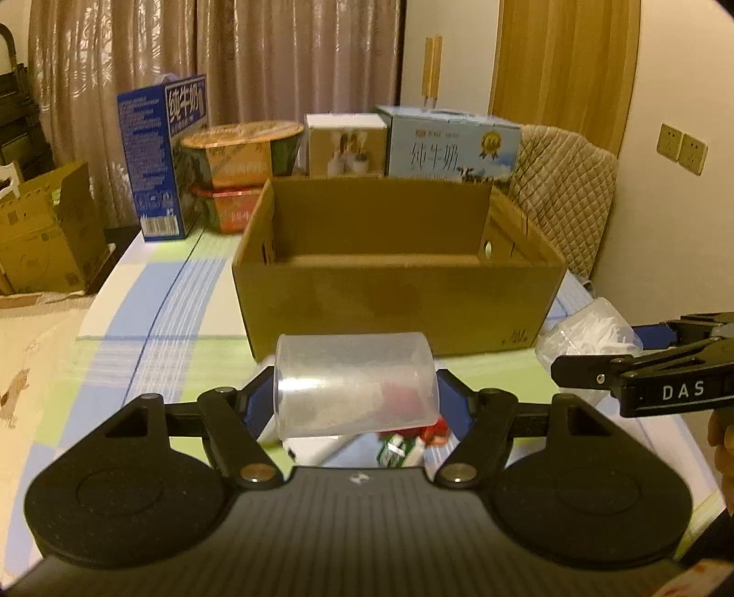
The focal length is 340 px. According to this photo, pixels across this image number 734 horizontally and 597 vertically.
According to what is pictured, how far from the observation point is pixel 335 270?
11.24 inches

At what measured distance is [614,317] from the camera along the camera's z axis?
7.76 inches

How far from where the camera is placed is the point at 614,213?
0.819 metres

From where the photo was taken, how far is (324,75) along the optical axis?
1.226 metres

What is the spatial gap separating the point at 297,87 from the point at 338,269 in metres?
1.298

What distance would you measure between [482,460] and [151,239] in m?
0.634

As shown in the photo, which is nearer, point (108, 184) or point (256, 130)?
point (256, 130)

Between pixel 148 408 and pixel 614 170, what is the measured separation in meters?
1.073

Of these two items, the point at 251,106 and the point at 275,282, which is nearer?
the point at 275,282

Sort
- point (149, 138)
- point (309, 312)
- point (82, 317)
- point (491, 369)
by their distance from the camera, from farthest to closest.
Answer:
point (82, 317), point (149, 138), point (491, 369), point (309, 312)

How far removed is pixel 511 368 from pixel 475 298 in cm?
11.3

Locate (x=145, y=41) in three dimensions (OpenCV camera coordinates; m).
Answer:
(-0.929, -1.085, 0.958)

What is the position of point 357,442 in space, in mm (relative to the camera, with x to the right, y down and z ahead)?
(-2, 137, 290)

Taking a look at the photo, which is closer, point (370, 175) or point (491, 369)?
point (491, 369)

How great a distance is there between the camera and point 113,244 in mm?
1149

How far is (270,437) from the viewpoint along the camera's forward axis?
28.0 centimetres

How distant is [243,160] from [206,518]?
51.5 centimetres

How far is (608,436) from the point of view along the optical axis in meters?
0.066

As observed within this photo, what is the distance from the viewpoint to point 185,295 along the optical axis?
1.439ft

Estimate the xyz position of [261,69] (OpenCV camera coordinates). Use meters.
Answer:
(-0.422, -0.957, 1.207)

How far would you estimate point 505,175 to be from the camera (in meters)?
0.615

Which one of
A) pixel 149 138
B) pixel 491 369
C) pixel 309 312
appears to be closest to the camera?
pixel 309 312
